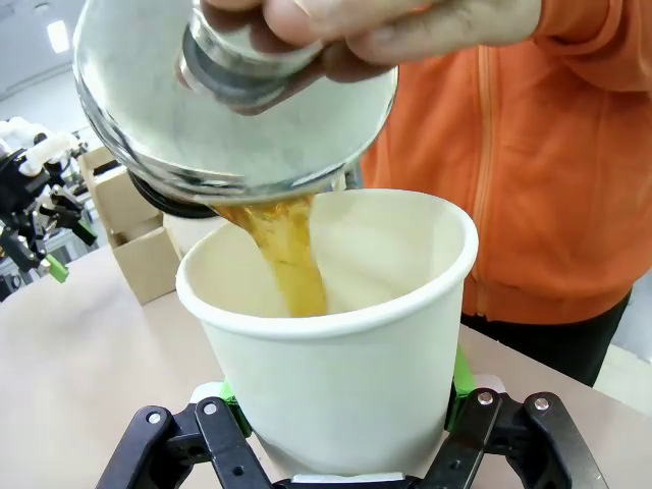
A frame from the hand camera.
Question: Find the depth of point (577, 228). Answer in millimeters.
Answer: Estimated at 249 mm.

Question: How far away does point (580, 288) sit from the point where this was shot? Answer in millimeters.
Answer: Maybe 269 mm.

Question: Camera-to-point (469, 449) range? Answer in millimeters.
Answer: Its depth is about 78 mm.

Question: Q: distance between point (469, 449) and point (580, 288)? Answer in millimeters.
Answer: The distance is about 267 mm.

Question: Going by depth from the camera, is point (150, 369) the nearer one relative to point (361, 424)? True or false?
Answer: false

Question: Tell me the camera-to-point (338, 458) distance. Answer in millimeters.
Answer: I'd say 93 mm.

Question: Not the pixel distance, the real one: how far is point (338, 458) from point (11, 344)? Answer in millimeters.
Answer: 635 mm

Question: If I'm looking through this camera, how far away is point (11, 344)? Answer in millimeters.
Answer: Somewhere near 440 mm.

